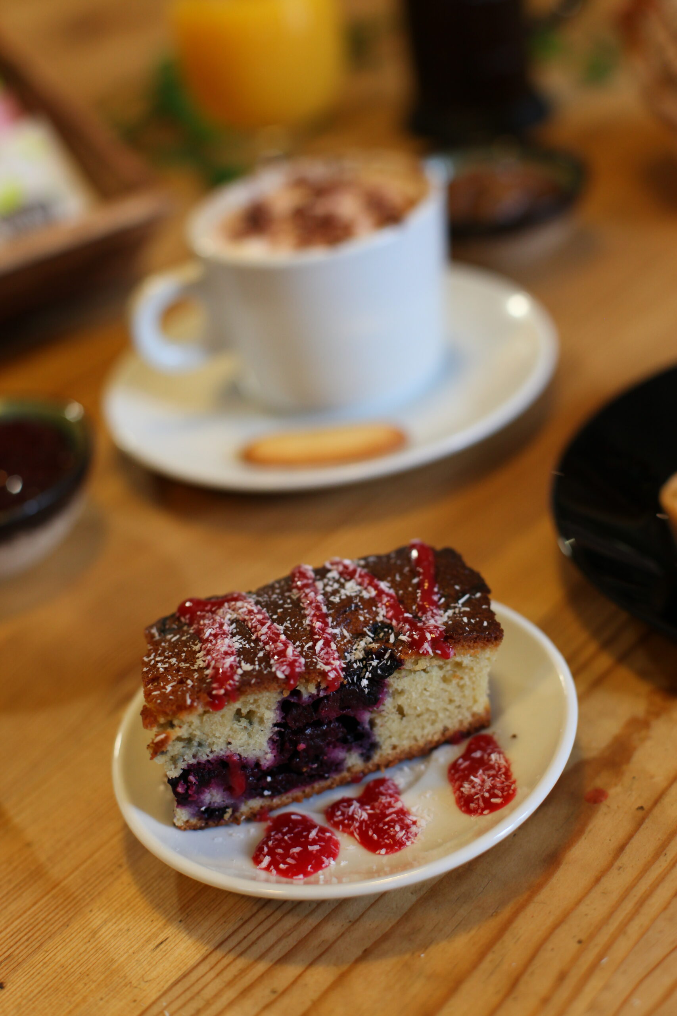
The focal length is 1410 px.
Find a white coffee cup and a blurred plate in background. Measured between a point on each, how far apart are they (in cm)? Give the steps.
White coffee cup: at (311, 308), depth ≈ 56.2 cm
Blurred plate in background: at (429, 421), depth ≈ 57.0 cm
Difference across the image ≈ 6.5 cm
Depth difference = 57.0 - 56.2 = 0.8 cm
Total distance = √(difference across the image² + depth difference²) = √(6.5² + 0.8²) = 6.5 cm
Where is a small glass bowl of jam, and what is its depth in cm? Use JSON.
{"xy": [511, 202], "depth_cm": 68.7}
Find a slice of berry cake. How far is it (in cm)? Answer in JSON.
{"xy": [316, 681], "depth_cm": 41.5}
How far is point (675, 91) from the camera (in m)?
0.665
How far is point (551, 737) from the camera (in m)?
0.419
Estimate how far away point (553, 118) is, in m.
0.840
